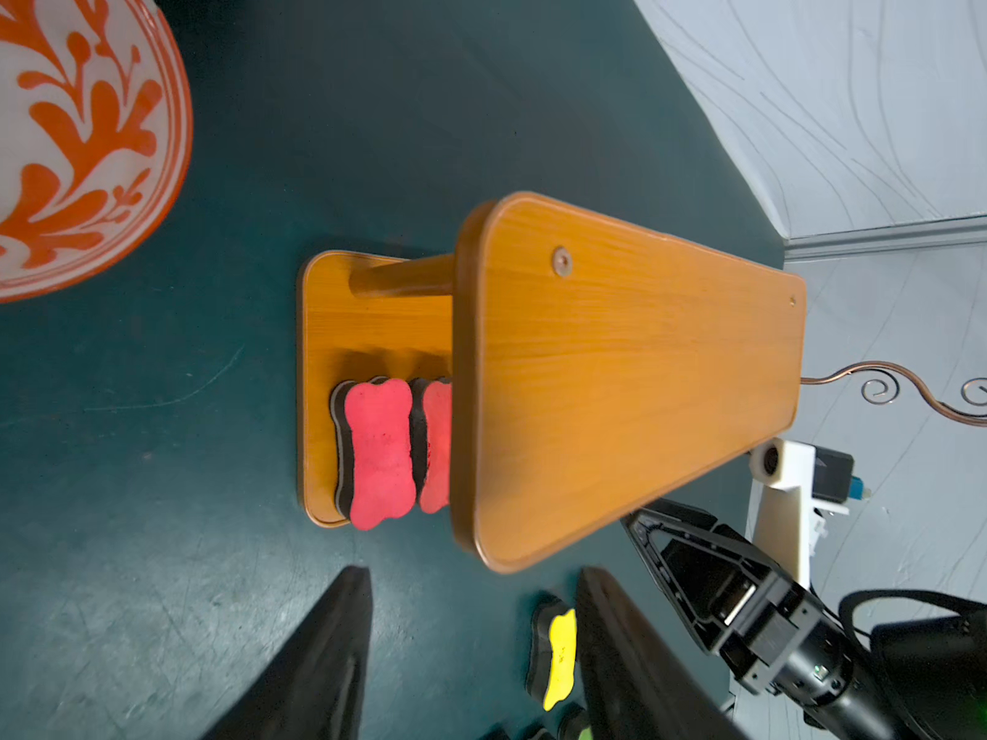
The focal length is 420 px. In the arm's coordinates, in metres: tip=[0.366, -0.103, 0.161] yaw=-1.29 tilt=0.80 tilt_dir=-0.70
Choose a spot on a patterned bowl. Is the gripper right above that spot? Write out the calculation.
Patterned bowl: at (39, 94)
Going straight down, the gripper lands at: (283, 452)
Gap right in the picture ≈ -0.077 m
Gap up in the picture ≈ 0.130 m
Picture right, in the arm's axes = (cos(yaw), sin(yaw)) = (cos(-1.29), sin(-1.29)) = (0.277, -0.961)
Picture up, in the arm's axes = (-sin(yaw), cos(yaw)) = (0.961, 0.277)
Move = gap right × picture right + gap up × picture up = -0.077 × (0.277, -0.961) + 0.130 × (0.961, 0.277) = (0.104, 0.110) m
Goal = tip + move = (0.366, -0.103) + (0.104, 0.110) = (0.470, 0.007) m
Length of the move = √(0.104² + 0.110²) = 0.151 m
Lined up (within 0.02 m)? 0.151 ≥ 0.02, so no
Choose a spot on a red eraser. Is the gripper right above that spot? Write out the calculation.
Red eraser: at (368, 407)
Going straight down, the gripper lands at: (283, 452)
Gap right in the picture ≈ 0.034 m
Gap up in the picture ≈ 0.021 m
Picture right, in the arm's axes = (cos(yaw), sin(yaw)) = (cos(-1.29), sin(-1.29)) = (0.277, -0.961)
Picture up, in the arm's axes = (-sin(yaw), cos(yaw)) = (0.961, 0.277)
Move = gap right × picture right + gap up × picture up = 0.034 × (0.277, -0.961) + 0.021 × (0.961, 0.277) = (0.030, -0.027) m
Goal = tip + move = (0.366, -0.103) + (0.030, -0.027) = (0.396, -0.130) m
Length of the move = √(0.030² + (-0.027)²) = 0.040 m
Lined up (within 0.02 m)? 0.040 ≥ 0.02, so no
